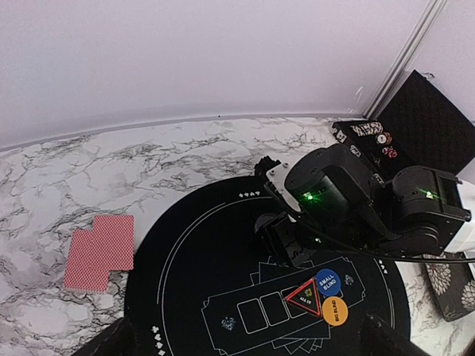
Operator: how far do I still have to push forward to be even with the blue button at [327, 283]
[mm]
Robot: About 251 millimeters, forward only.
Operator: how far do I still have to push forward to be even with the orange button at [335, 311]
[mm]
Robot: About 209 millimeters, forward only.
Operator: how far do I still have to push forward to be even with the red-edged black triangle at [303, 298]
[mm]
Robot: About 222 millimeters, forward only.
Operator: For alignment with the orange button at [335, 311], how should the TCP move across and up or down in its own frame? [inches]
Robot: The gripper should go 5.6 inches right and 9.3 inches down.
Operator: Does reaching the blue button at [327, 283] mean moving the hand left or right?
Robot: Right!
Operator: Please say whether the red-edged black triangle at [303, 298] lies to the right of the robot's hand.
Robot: Yes
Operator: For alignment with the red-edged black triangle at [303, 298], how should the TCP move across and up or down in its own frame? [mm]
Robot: Shift 88 millimeters right and 216 millimeters down.
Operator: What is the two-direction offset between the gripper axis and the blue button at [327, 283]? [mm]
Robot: The sideways and vertical offset from the gripper's axis to the blue button at [327, 283] is 133 millimeters right and 213 millimeters down.
